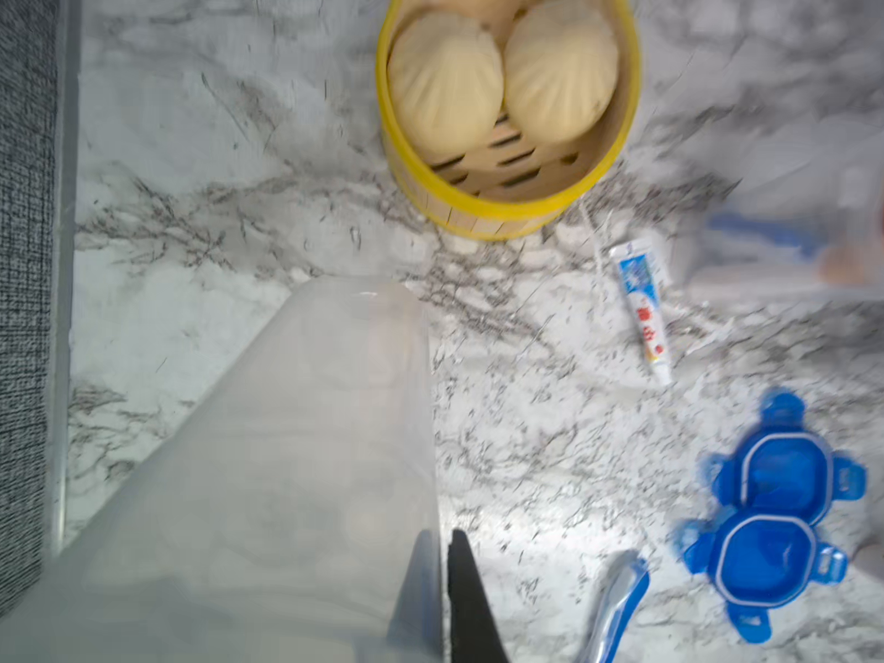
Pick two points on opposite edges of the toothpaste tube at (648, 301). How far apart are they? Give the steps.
Real span ≈ 9.1 cm
Edge pixels: (627, 242), (668, 358)
Apparent span = √((668 - 627)² + (358 - 242)²) = 123 px
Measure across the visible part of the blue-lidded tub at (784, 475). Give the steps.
Real span ≈ 8.8 cm
Edge pixels: (746, 435), (822, 518)
Apparent span = √((822 - 746)² + (518 - 435)²) = 113 px
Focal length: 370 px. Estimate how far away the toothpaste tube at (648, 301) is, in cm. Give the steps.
Distance from the camera = focal length × real span / apparent span = 370 × 9.1 / 123 = 27.4 cm
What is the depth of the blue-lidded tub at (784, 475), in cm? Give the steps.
Distance from the camera = focal length × real span / apparent span = 370 × 8.8 / 113 = 28.8 cm
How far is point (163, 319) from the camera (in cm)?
27.1
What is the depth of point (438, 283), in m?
0.279
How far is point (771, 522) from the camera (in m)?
0.293
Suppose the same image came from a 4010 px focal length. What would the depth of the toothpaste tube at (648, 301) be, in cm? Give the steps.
Distance from the camera = focal length × real span / apparent span = 4010 × 9.1 / 123 = 296.7 cm
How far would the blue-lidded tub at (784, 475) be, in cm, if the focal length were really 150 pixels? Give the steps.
Distance from the camera = focal length × real span / apparent span = 150 × 8.8 / 113 = 11.7 cm
